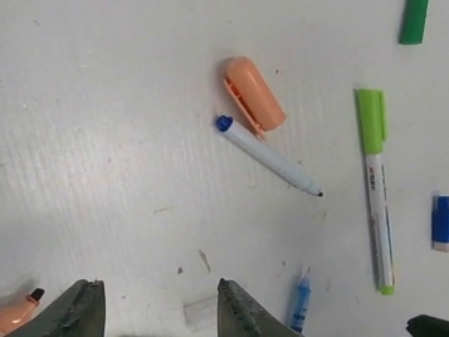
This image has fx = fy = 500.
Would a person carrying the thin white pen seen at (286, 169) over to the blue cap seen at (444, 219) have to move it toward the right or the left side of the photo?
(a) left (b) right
b
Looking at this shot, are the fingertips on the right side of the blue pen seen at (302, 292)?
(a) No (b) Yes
a
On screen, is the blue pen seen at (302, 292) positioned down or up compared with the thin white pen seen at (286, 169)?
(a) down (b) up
a
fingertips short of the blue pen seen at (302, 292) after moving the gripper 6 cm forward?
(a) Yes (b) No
a
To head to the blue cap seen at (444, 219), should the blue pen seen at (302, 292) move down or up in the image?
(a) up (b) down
a
